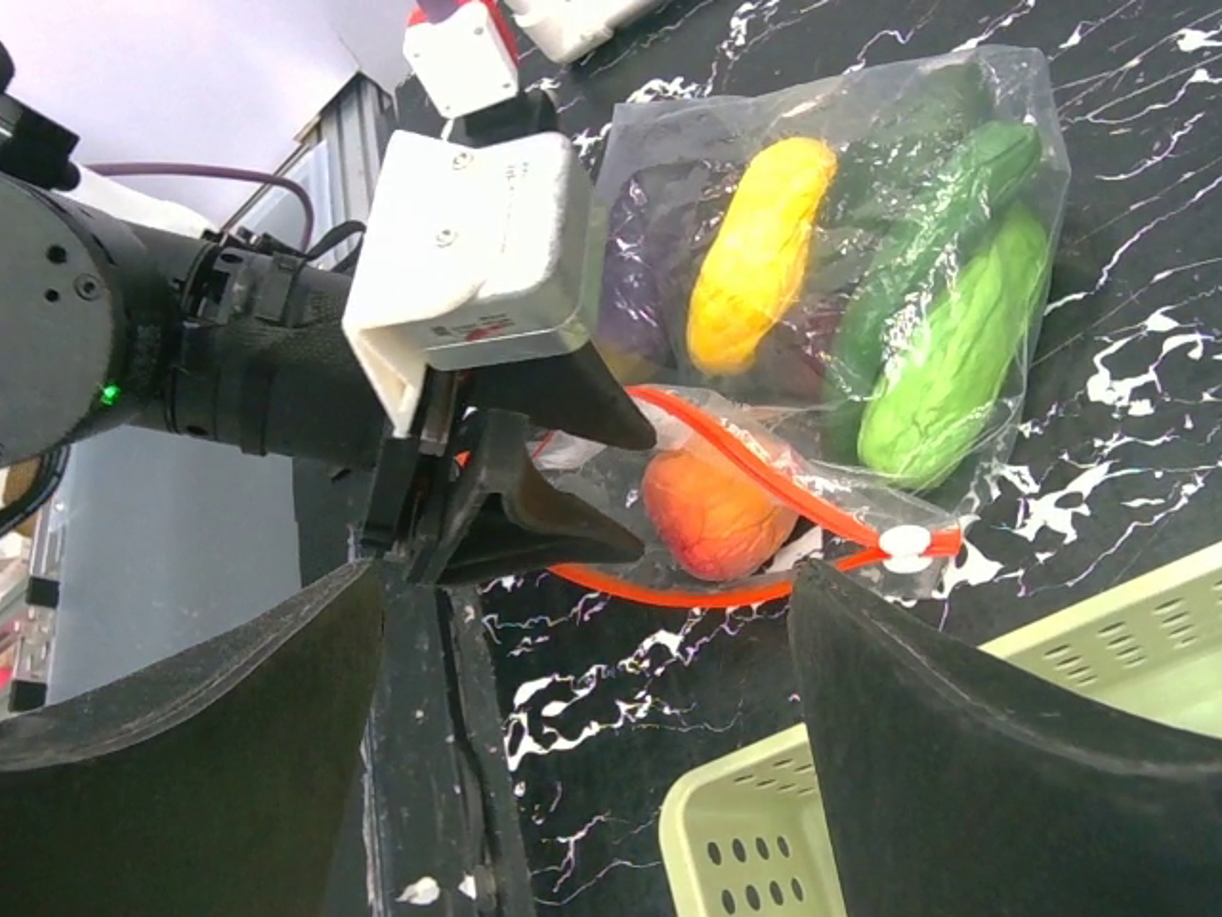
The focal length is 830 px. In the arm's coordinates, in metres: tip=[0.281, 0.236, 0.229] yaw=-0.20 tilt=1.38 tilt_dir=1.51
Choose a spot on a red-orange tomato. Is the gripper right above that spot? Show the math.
Red-orange tomato: at (720, 520)
Where the gripper would land: (921, 723)
Error right in the picture ≈ -0.051 m
Error up in the picture ≈ 0.077 m
Picture right, in the arm's axes = (cos(yaw), sin(yaw)) = (cos(-0.20), sin(-0.20)) = (0.980, -0.199)
Picture up, in the arm's axes = (-sin(yaw), cos(yaw)) = (0.199, 0.980)
Move = error right * picture right + error up * picture up = -0.051 * (0.980, -0.199) + 0.077 * (0.199, 0.980) = (-0.035, 0.086) m
Goal = tip + move = (0.281, 0.236) + (-0.035, 0.086) = (0.246, 0.322) m
Length of the move = sqrt((-0.035)^2 + 0.086^2) = 0.093 m
Lined up (within 0.02 m)? 0.093 >= 0.02, so no
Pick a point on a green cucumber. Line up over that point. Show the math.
Green cucumber: at (940, 386)
Where the gripper would land: (921, 723)
Error right in the picture ≈ 0.039 m
Error up in the picture ≈ 0.111 m
Picture right, in the arm's axes = (cos(yaw), sin(yaw)) = (cos(-0.20), sin(-0.20)) = (0.980, -0.199)
Picture up, in the arm's axes = (-sin(yaw), cos(yaw)) = (0.199, 0.980)
Move = error right * picture right + error up * picture up = 0.039 * (0.980, -0.199) + 0.111 * (0.199, 0.980) = (0.060, 0.101) m
Goal = tip + move = (0.281, 0.236) + (0.060, 0.101) = (0.341, 0.337) m
Length of the move = sqrt(0.060^2 + 0.101^2) = 0.117 m
Already lined up (within 0.02 m)? 0.117 >= 0.02, so no
